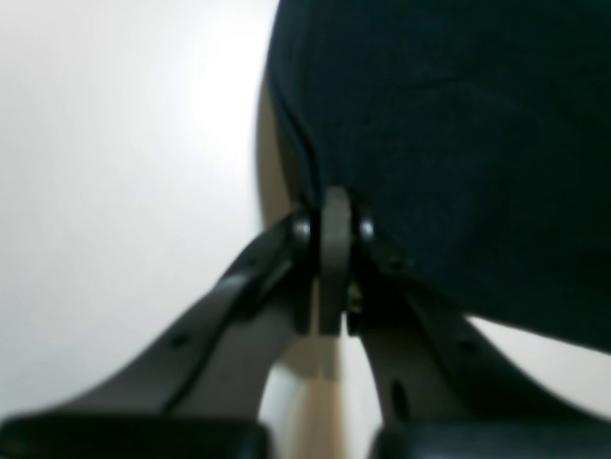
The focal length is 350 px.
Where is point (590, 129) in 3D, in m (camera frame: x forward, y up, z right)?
(0.183, 0.056, 0.159)

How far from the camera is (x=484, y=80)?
0.175 meters

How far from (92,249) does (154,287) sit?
0.96 inches

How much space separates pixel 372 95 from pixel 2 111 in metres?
0.142

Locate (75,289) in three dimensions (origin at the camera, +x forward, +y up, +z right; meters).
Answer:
(0.121, -0.020, -0.078)

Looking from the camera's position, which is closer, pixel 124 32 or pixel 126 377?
pixel 126 377

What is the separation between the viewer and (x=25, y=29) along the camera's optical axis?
0.128 m

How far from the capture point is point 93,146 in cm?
12.8

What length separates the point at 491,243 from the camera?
0.167 m

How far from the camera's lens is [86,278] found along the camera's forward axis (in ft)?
0.400

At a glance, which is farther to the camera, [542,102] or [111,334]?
[542,102]

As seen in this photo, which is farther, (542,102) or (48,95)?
(542,102)

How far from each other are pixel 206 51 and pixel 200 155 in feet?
0.141

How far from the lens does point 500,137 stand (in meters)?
0.172

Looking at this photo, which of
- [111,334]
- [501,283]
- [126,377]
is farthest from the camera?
[501,283]

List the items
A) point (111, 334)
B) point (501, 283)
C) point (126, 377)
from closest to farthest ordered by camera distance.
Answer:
1. point (126, 377)
2. point (111, 334)
3. point (501, 283)

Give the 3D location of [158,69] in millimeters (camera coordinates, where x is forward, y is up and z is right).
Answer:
(136, 61, -57)

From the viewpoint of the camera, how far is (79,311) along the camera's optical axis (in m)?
0.120

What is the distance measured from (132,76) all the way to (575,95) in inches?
8.68

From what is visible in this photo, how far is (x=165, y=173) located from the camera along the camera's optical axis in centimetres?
13.2

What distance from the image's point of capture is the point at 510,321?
0.549 ft

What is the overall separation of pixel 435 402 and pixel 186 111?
0.421 ft

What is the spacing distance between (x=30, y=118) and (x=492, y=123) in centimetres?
19.8
